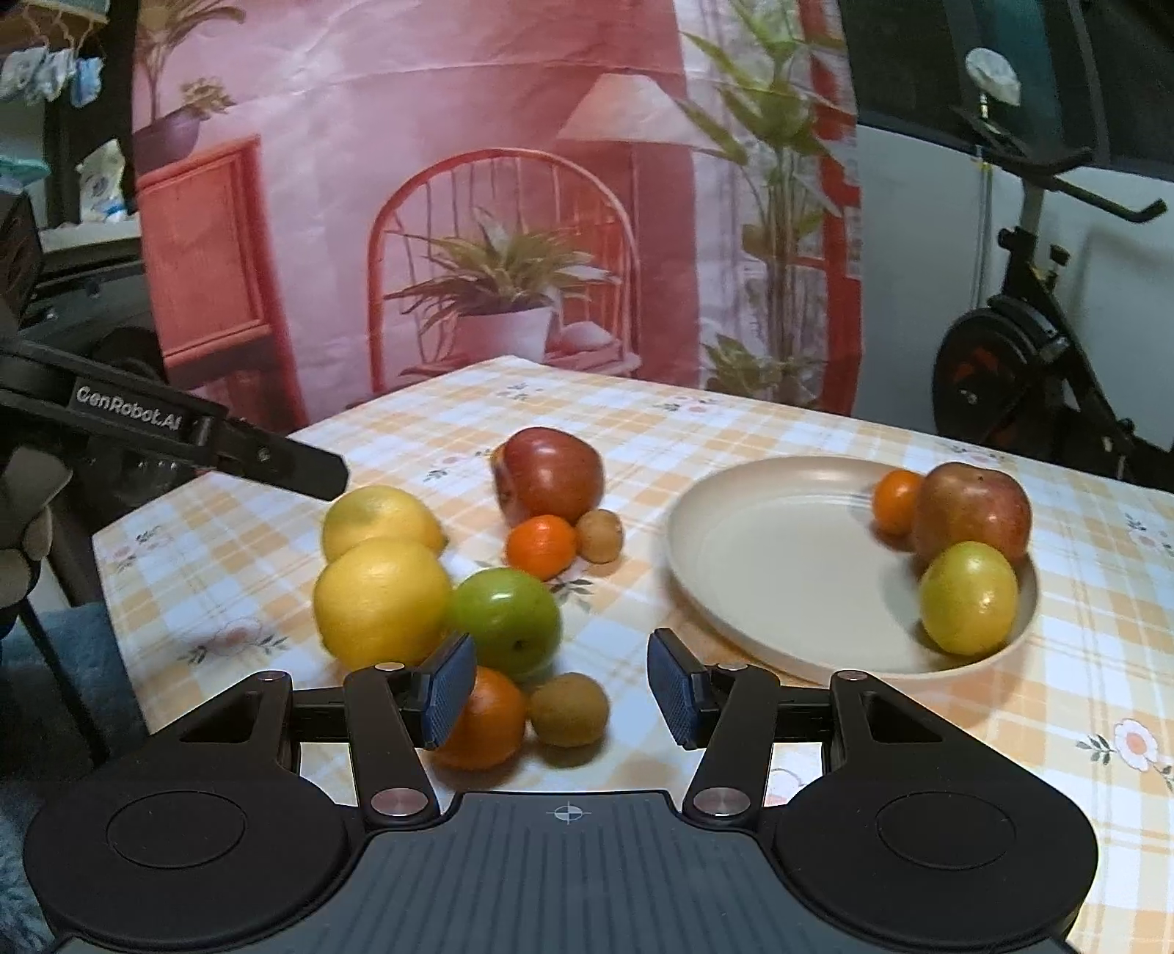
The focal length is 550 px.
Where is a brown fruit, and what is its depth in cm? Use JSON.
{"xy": [596, 531], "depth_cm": 27.4}
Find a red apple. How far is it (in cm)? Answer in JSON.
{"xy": [544, 472], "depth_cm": 27.9}
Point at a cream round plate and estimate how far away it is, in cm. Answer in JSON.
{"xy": [776, 551], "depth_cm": 26.8}
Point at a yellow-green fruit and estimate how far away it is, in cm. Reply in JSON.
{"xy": [381, 601], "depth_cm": 19.7}
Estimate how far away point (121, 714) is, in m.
0.212
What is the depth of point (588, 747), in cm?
18.3
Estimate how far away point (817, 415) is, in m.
0.468
